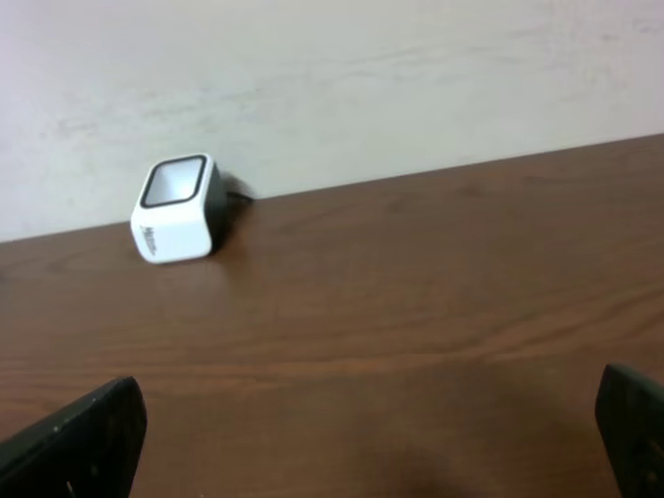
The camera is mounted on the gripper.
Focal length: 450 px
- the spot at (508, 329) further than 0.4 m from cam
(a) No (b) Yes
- (a)
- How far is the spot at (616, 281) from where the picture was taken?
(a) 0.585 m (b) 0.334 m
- (b)
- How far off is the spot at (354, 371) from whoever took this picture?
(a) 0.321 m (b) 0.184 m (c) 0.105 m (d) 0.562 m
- (a)
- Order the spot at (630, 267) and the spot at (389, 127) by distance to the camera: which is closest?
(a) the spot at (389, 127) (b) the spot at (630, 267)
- (b)
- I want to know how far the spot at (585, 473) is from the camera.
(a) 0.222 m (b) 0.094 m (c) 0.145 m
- (a)
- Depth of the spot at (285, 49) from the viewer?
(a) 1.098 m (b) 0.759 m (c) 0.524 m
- (c)
